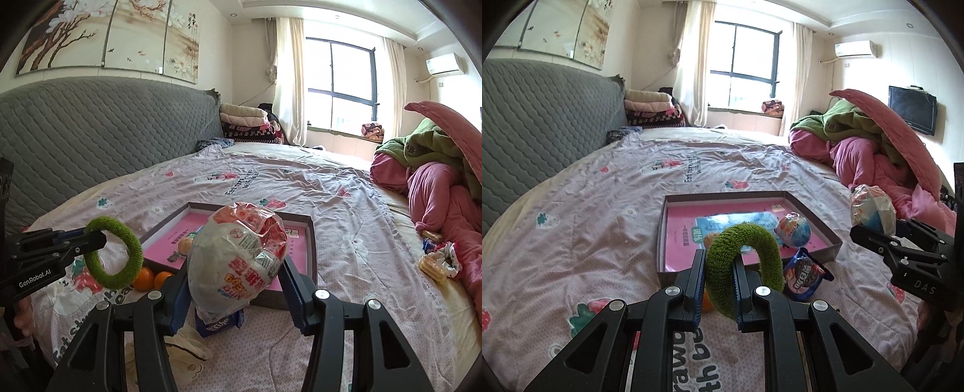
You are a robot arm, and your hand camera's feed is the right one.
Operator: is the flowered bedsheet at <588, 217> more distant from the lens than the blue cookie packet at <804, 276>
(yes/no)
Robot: yes
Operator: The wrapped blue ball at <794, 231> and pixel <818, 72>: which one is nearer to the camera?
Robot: the wrapped blue ball at <794, 231>
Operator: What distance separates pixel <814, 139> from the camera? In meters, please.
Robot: approximately 0.920 m
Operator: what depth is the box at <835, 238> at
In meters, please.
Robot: approximately 0.293 m
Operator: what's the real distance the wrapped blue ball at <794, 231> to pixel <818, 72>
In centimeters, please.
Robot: approximately 369.4 cm
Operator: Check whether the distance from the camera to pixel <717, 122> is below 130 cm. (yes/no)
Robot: no
